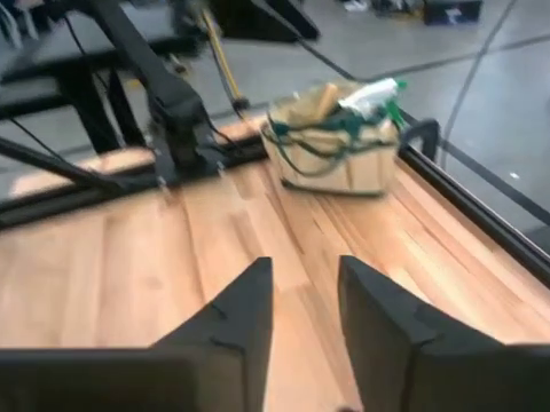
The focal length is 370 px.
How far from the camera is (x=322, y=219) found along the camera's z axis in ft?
1.86

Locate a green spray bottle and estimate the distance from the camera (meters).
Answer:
(374, 94), 0.518 meters

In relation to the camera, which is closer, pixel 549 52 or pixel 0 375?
pixel 0 375

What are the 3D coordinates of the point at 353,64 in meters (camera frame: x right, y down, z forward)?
(0.720, -1.299, 3.408)

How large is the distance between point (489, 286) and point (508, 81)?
9.627 ft

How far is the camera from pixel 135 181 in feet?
2.19

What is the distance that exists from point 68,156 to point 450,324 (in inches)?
118.02

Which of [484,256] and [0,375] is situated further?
[484,256]

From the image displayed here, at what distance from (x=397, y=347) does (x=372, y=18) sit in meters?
5.06

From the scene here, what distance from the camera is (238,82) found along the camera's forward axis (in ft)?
11.15

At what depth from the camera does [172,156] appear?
680mm

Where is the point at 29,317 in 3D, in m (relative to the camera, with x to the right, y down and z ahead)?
(-0.327, 0.149, 0.485)

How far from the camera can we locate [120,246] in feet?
1.87

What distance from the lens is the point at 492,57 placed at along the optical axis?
3141mm

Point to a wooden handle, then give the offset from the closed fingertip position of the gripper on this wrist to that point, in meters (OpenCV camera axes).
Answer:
[329,100], offset (0.077, -0.188, 0.484)

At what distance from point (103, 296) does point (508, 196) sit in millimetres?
1902

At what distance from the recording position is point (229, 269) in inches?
20.09

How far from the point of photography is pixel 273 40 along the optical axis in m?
0.37

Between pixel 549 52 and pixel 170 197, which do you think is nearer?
pixel 170 197
